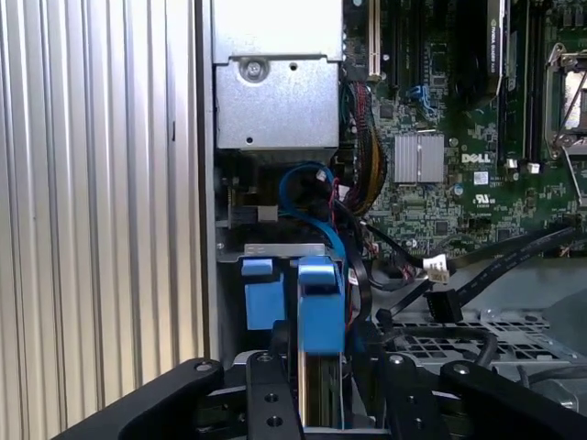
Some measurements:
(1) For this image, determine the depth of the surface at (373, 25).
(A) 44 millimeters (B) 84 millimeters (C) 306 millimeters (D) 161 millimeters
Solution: (C) 306 millimeters
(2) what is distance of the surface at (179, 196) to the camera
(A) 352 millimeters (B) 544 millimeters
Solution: (A) 352 millimeters
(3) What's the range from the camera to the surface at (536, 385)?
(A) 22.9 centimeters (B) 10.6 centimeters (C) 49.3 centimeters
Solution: (A) 22.9 centimeters
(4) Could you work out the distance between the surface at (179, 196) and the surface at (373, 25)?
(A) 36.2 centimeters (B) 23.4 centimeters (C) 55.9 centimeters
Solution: (B) 23.4 centimeters
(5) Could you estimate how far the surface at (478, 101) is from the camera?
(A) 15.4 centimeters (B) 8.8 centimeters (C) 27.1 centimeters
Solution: (C) 27.1 centimeters
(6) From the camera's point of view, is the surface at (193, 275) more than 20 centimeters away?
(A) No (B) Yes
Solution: (B) Yes
